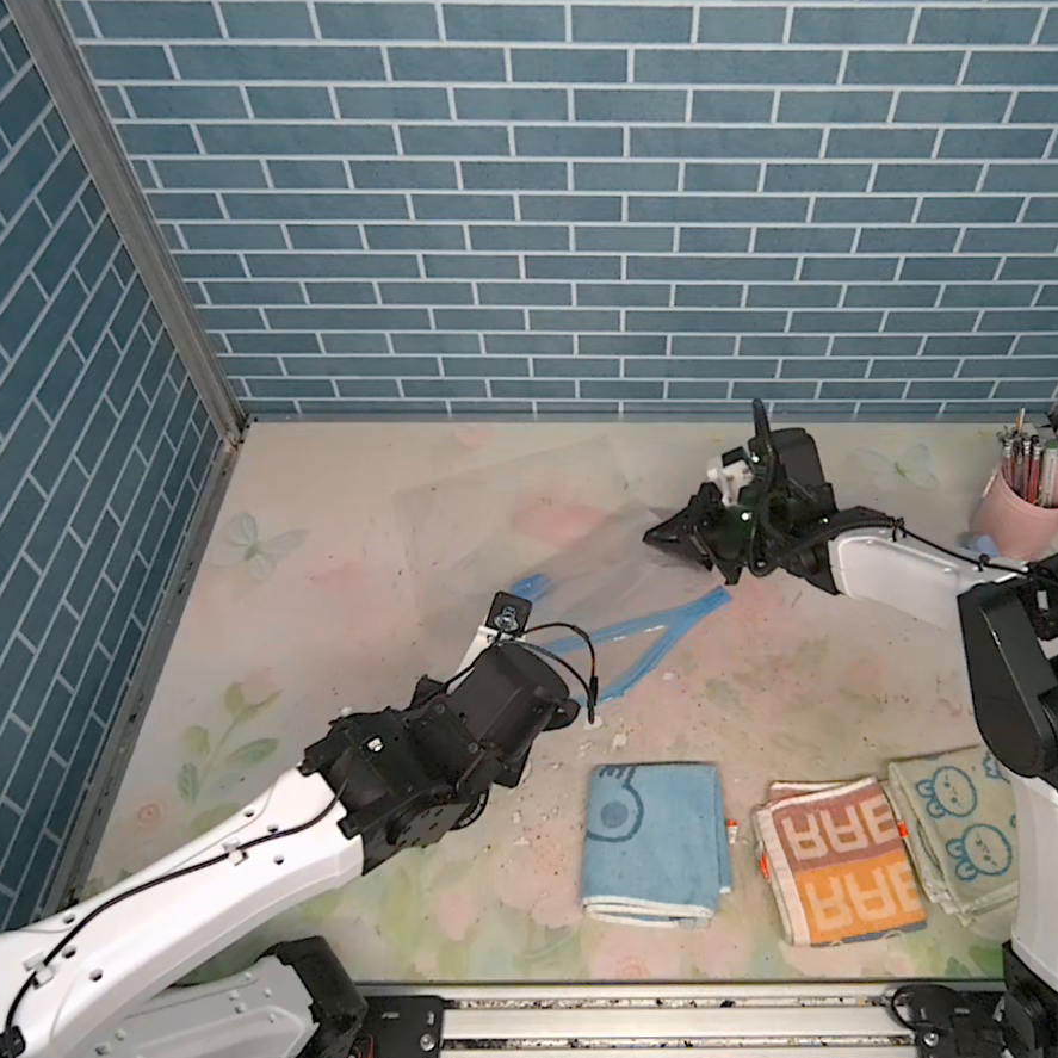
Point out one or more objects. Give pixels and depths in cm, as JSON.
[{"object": "orange white folded towel", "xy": [837, 860], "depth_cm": 82.7}]
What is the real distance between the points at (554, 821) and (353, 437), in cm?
62.4
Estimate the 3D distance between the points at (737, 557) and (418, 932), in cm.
46.6
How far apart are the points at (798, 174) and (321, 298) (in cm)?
60.4
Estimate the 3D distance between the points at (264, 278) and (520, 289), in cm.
31.8
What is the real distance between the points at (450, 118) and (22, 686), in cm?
70.9
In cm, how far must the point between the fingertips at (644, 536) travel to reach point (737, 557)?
12.8
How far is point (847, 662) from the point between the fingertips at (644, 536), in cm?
27.4
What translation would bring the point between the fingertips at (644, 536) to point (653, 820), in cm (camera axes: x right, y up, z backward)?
0.4, -27.2, 12.1
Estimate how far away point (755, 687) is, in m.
0.977
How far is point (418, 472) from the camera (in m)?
1.187
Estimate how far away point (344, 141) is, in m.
0.956
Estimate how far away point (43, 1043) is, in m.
0.402
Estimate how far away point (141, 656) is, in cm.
104.9
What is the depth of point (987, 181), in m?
0.996
